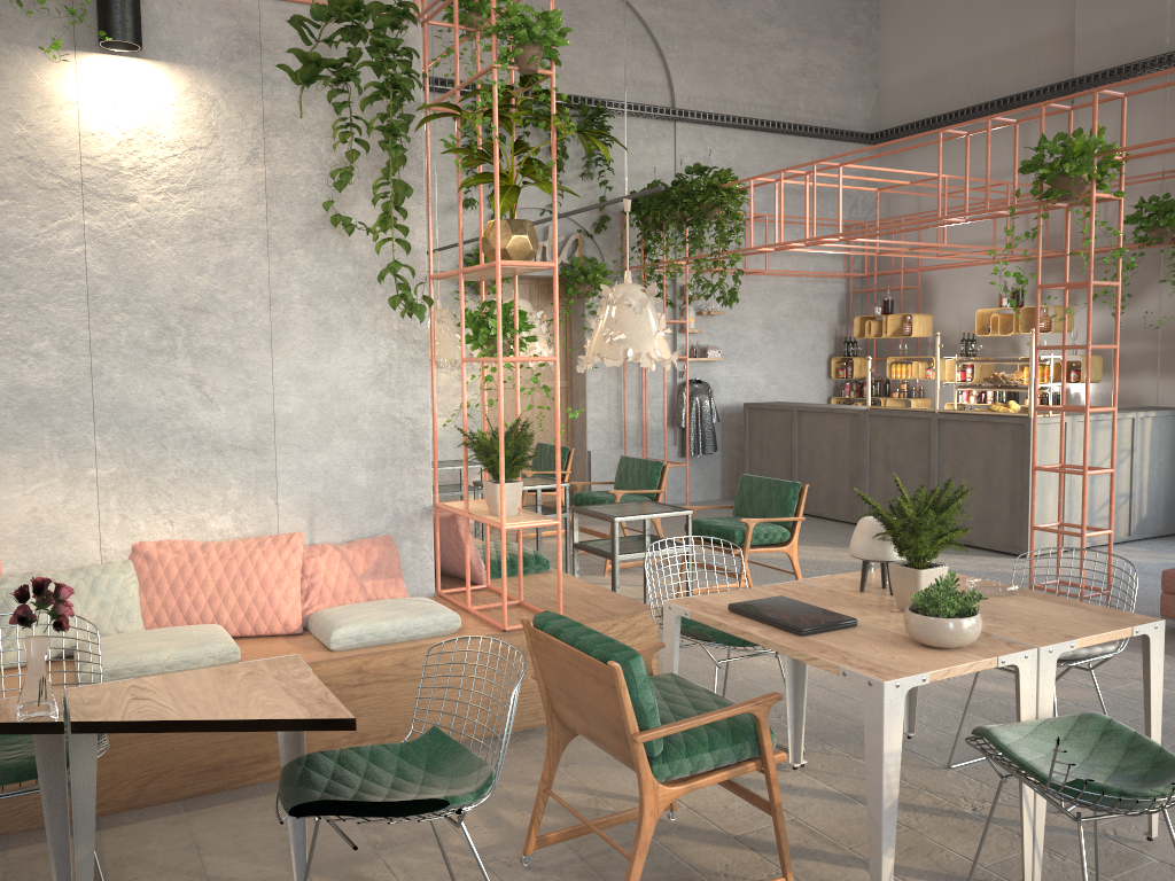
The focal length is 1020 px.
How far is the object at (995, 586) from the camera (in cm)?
413.4
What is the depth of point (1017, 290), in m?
11.082
